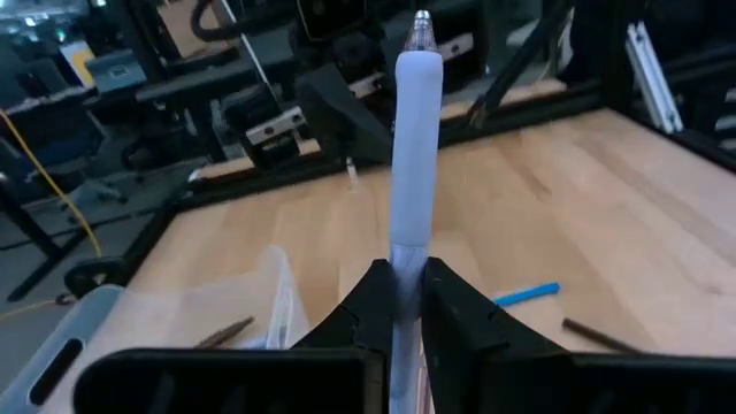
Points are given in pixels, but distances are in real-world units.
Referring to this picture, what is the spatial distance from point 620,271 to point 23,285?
292.0 centimetres

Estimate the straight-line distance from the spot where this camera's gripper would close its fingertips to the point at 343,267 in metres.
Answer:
0.299

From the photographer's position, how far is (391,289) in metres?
0.088

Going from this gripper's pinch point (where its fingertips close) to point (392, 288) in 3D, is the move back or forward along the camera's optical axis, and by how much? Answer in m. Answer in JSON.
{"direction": "back", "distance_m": 0.021}

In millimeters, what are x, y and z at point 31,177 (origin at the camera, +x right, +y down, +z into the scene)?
(-2625, -257, 2847)

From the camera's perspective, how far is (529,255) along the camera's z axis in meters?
0.352

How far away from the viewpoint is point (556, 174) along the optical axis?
1.482ft

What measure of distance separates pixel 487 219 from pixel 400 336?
33.8 centimetres

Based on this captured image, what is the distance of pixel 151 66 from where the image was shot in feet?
2.910

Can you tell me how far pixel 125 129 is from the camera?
3290mm

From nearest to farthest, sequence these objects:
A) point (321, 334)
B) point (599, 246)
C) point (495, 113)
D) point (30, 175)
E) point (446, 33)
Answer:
point (321, 334), point (446, 33), point (599, 246), point (495, 113), point (30, 175)

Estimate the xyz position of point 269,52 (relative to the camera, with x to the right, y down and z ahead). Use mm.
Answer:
(-233, -363, 850)

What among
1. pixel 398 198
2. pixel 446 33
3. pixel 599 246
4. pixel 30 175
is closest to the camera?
pixel 398 198

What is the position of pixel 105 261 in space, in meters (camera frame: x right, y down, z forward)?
(-0.345, 0.066, 0.478)

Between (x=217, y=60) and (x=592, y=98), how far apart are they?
2.719 ft

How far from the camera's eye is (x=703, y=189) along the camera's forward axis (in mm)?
371

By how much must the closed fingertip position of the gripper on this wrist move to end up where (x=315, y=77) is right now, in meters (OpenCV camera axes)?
(-0.044, -0.100, 0.117)

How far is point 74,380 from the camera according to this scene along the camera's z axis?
11.81 inches

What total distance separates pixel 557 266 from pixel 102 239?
113.41 inches

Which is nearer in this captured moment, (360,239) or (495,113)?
(360,239)

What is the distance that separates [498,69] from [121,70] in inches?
62.14

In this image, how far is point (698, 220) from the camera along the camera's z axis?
33.8 centimetres

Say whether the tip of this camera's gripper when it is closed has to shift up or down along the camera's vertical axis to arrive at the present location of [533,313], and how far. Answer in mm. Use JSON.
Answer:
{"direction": "down", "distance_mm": 64}

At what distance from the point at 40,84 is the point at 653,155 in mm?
2265

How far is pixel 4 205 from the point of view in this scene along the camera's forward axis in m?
2.157

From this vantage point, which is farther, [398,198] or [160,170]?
[160,170]

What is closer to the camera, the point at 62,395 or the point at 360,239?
the point at 62,395
